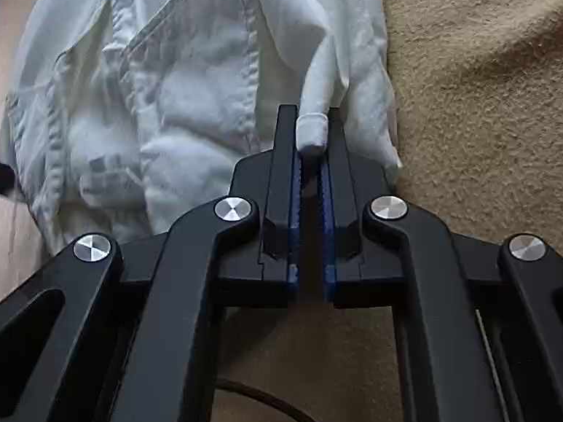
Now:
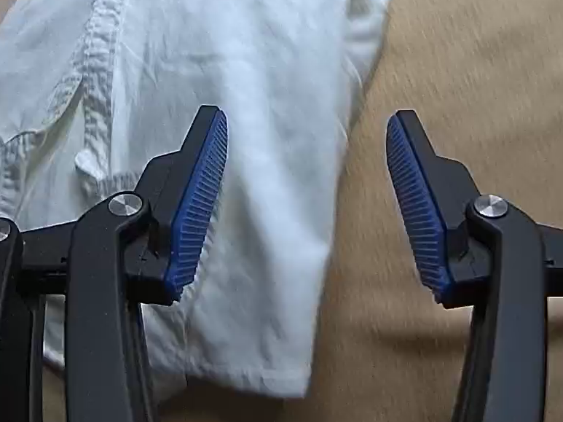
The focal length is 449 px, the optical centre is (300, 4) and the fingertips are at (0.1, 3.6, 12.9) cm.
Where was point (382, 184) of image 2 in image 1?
out of view
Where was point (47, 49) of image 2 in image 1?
out of view
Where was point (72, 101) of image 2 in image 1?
[101, 15]
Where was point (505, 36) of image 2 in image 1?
out of view
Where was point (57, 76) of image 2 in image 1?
[88, 9]
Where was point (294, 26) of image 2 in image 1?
out of view
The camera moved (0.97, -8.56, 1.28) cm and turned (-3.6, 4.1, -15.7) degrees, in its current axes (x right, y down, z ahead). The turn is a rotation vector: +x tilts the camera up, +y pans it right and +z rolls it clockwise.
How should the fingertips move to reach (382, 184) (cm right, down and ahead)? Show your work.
Match in image 1: out of view, so can't triangulate
Estimated depth ≈ 14.8 cm
Right of the camera ≈ 2.9 cm
Down from the camera ≈ 6.4 cm
From the fingertips = (right, down, depth) − fingertips = (2.9, 6.4, 14.8) − (0.1, 3.6, 12.9) = (2.8, 2.8, 1.9) cm
Between the fingers? no
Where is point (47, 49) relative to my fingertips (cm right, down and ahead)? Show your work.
Match in image 1: out of view, so can't triangulate
Estimated depth ≈ 23.4 cm
Right of the camera ≈ -15.0 cm
Down from the camera ≈ 2.7 cm
From the fingertips = (right, down, depth) − fingertips = (-15.0, 2.7, 23.4) − (0.1, 3.6, 12.9) = (-15.1, -0.9, 10.5) cm
Between the fingers? no
